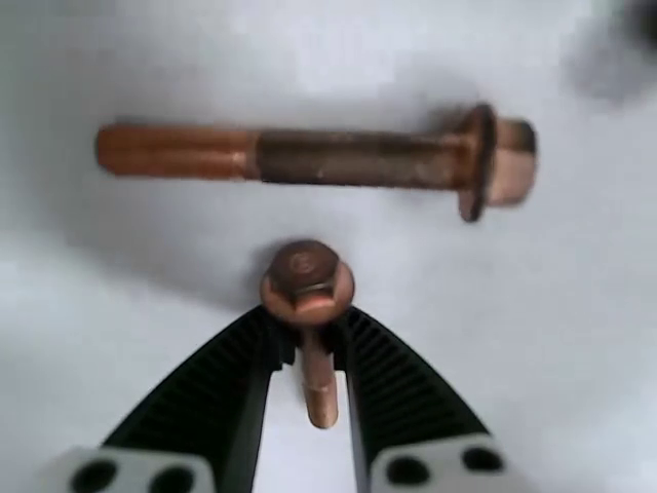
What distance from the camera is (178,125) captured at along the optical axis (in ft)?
0.273

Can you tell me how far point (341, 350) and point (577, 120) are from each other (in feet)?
0.214

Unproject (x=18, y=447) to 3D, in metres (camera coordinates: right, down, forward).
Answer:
(-0.121, 0.078, 0.180)

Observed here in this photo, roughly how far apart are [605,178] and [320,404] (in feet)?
0.282

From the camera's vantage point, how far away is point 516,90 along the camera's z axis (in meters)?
0.075

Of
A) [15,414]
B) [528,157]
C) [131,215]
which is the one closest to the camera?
[528,157]

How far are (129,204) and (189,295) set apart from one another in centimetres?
2.8

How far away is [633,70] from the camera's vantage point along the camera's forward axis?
0.234 ft

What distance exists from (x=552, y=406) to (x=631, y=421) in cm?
2.7

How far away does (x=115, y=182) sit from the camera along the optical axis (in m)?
0.093

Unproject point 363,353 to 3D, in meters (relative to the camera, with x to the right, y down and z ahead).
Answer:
(0.007, 0.023, 0.099)

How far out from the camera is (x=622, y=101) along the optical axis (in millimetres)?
75

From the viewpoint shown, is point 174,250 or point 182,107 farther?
point 174,250

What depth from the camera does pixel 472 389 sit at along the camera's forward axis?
0.438 ft

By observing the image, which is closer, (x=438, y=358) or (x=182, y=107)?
(x=182, y=107)

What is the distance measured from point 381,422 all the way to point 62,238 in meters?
0.079

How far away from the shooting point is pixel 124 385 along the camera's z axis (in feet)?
0.473

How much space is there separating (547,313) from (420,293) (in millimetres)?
31

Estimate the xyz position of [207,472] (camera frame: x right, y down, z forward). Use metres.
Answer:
(-0.018, 0.035, 0.071)

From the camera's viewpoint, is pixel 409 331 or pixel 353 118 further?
pixel 409 331

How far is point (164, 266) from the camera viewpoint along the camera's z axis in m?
0.108

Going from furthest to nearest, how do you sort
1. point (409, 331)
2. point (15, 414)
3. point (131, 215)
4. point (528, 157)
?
point (15, 414)
point (409, 331)
point (131, 215)
point (528, 157)

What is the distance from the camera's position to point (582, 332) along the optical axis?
0.373 ft
